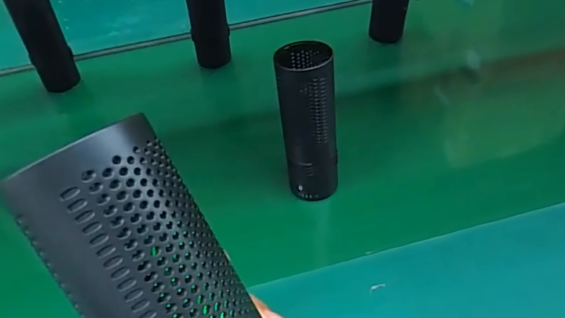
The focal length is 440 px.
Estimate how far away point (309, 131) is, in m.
0.420
